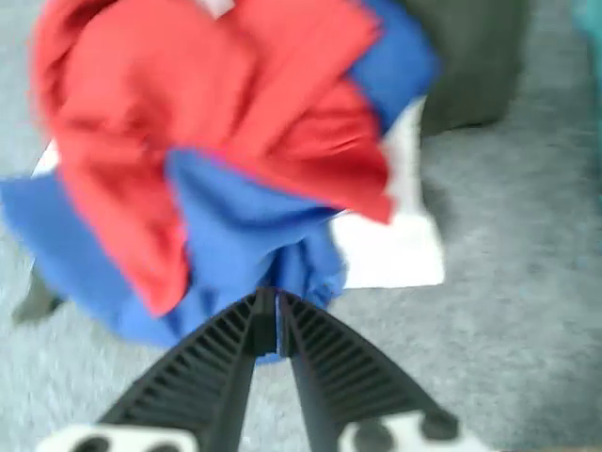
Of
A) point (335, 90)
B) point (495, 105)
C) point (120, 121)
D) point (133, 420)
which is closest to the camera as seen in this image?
point (133, 420)

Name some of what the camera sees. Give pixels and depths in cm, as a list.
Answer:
- red shirt (235, 104): 17.2 cm
- white shirt (395, 254): 21.3 cm
- blue shirt (235, 226): 18.9 cm
- dark green shirt (471, 56): 22.9 cm

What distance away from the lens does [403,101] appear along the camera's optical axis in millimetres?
211

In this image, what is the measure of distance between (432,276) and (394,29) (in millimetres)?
120

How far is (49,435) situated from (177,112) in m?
0.309

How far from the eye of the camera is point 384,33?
20.2 cm

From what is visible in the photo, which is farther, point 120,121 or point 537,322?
point 537,322

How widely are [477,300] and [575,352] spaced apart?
0.191 feet

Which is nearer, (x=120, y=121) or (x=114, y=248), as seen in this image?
(x=120, y=121)

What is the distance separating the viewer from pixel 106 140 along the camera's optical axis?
0.561 ft

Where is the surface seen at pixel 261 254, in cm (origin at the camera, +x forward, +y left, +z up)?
(18.8, 1.7, -1.3)

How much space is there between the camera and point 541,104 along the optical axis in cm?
23.2

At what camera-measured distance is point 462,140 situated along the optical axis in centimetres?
24.4

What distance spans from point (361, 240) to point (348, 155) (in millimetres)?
43

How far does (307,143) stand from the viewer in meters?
0.194

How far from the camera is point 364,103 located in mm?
209

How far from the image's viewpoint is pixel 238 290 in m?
0.195

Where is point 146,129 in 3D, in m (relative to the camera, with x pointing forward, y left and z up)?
(0.176, 0.063, 0.040)
